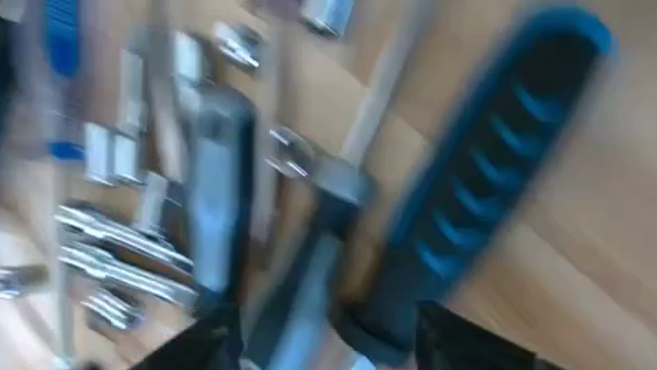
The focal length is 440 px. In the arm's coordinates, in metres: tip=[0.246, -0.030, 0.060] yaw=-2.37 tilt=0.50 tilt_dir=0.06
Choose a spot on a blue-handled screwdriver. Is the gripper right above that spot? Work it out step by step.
Blue-handled screwdriver: at (477, 178)
Spot straight below the gripper: (374, 291)
Offset right in the picture ≈ 0.033 m
Offset up in the picture ≈ 0.037 m
Picture right, in the arm's axes = (cos(yaw), sin(yaw)) = (cos(-2.37), sin(-2.37)) = (-0.717, -0.697)
Picture up, in the arm's axes = (-sin(yaw), cos(yaw)) = (0.697, -0.717)
Move = offset right × picture right + offset up × picture up = 0.033 × (-0.717, -0.697) + 0.037 × (0.697, -0.717) = (0.002, -0.050) m
New position = tip + move = (0.246, -0.030) + (0.002, -0.050) = (0.248, -0.080) m
Length of the move = √(0.002² + (-0.050)²) = 0.050 m
Lined up (within 0.02 m)? 0.050 ≥ 0.02, so no
